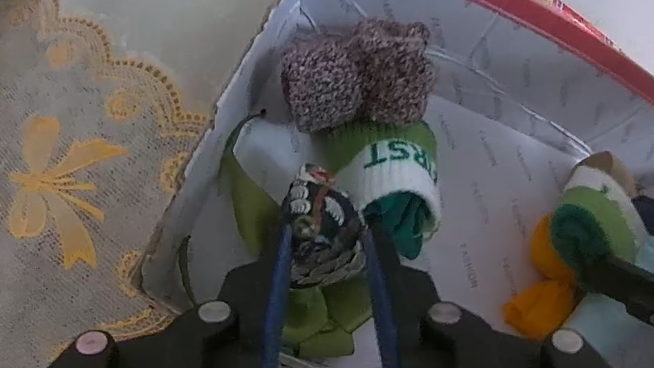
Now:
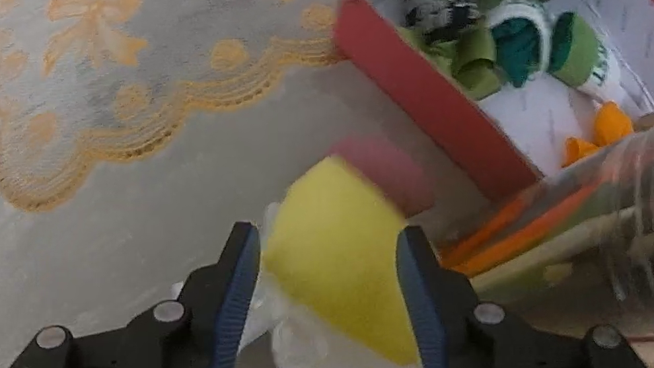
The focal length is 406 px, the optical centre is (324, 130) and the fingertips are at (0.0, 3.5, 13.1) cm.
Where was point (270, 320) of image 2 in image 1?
out of view
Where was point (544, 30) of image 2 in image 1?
[431, 196]
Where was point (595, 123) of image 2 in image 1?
[532, 255]
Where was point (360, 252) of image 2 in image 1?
out of view
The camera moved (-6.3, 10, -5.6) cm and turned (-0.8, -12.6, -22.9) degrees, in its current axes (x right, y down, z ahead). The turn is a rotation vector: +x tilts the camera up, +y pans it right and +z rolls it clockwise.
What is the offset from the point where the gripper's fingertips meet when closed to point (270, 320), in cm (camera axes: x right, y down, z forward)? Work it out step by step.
Match in image 1: out of view, so can't triangulate
Depth by eye: about 15.4 cm
Right of the camera: about -2.2 cm
Down from the camera: about 7.9 cm
From the fingertips = (right, down, depth) - fingertips = (-2.2, 7.9, 15.4) - (0.0, 3.5, 13.1) = (-2.2, 4.4, 2.3) cm
If I closed now, would that point be between the fingertips? no
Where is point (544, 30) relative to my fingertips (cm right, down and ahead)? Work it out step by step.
Match in image 1: (431, 196)
Lens distortion: too large to triangulate
Depth by eye: about 20.6 cm
Right of the camera: about 12.8 cm
Down from the camera: about -5.8 cm
From the fingertips = (right, down, depth) - fingertips = (12.8, -5.8, 20.6) - (0.0, 3.5, 13.1) = (12.8, -9.3, 7.5) cm
If I closed now, would that point be between the fingertips? no
